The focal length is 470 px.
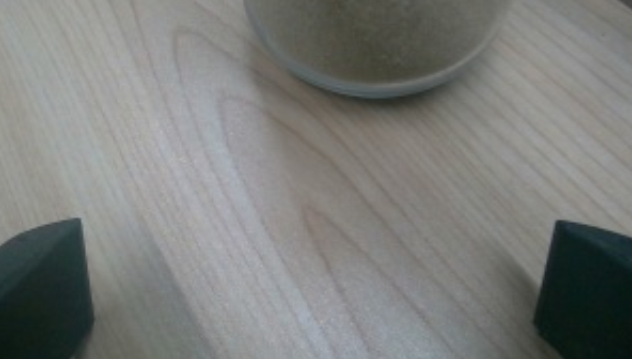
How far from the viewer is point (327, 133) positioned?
5.69 inches

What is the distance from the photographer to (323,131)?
14.5 centimetres

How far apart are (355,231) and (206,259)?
0.134 ft

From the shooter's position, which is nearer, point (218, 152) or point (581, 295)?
point (581, 295)

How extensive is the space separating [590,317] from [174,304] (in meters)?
0.087

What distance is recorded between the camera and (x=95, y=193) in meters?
0.125

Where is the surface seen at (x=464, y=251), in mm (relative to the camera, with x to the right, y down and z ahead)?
(39, 19, 128)

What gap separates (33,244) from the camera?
0.071 m

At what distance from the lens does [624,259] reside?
0.074 meters

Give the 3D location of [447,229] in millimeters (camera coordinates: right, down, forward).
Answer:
(36, 14, 131)

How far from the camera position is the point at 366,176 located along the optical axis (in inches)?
5.42

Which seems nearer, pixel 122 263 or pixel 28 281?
pixel 28 281

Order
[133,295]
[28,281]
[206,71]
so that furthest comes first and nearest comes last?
[206,71], [133,295], [28,281]

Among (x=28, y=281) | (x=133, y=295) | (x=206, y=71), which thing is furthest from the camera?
(x=206, y=71)

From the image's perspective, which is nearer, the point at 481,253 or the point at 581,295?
the point at 581,295

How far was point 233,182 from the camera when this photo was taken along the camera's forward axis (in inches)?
5.20

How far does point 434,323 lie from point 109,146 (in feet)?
0.338

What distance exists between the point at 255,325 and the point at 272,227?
2.7 centimetres

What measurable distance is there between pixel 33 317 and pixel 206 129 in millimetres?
85

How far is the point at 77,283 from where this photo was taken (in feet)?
0.258

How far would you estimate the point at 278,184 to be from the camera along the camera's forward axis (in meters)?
0.133

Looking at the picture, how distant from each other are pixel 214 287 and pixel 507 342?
6.8cm

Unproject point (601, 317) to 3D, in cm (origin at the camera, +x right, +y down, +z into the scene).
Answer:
(4.5, 2.2, 7.8)
